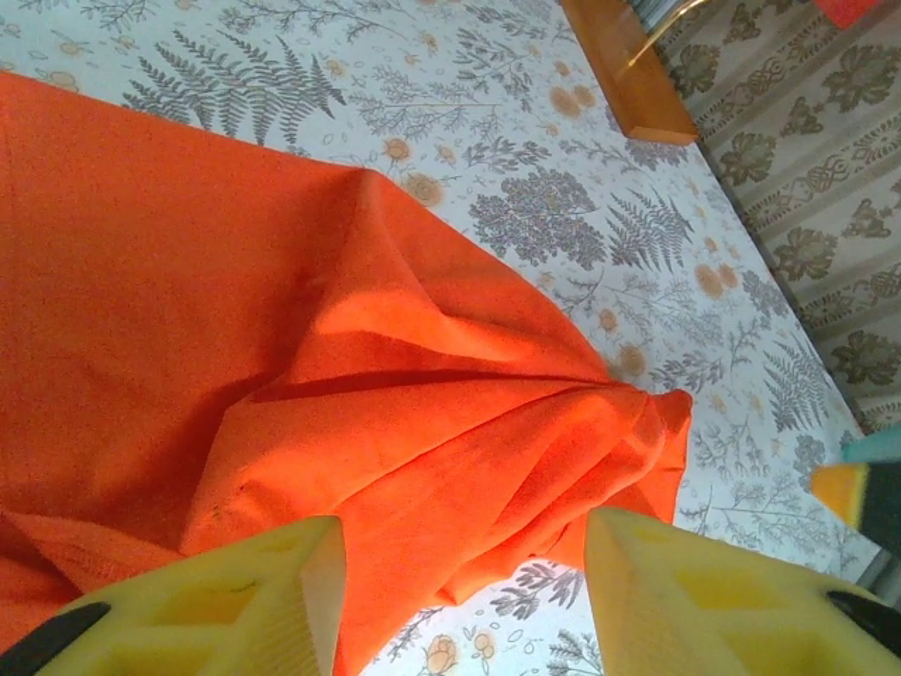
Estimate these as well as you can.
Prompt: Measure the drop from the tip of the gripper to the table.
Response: approx. 210 mm

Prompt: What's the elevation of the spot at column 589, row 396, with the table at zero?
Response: approx. 87 mm

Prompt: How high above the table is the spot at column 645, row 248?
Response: approx. 0 mm

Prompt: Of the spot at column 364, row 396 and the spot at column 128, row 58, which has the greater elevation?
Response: the spot at column 364, row 396

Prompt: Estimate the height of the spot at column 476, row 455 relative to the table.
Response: approx. 73 mm

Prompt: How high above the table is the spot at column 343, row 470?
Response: approx. 59 mm

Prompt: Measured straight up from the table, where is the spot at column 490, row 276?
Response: approx. 32 mm

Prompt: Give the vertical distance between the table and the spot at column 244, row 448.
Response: approx. 54 mm

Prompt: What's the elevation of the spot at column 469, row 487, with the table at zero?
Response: approx. 71 mm

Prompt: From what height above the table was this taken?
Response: approx. 296 mm

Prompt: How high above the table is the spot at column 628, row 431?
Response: approx. 83 mm

